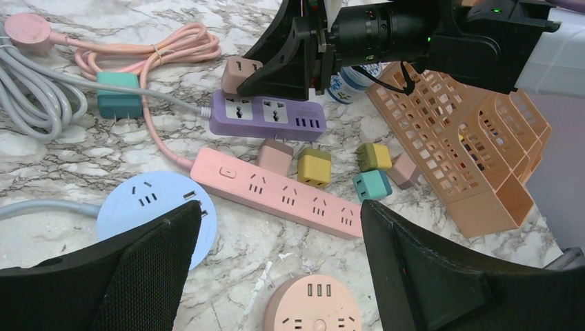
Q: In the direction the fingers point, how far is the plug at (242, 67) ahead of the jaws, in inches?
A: 8.3 inches
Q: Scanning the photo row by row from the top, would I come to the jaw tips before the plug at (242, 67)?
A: no
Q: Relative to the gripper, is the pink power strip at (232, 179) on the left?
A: yes
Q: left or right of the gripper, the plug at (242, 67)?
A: left
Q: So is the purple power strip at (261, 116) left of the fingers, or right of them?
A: left
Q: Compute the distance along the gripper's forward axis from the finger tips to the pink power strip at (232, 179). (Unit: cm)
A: 12.7 centimetres
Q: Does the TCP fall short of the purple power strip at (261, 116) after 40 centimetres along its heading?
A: no
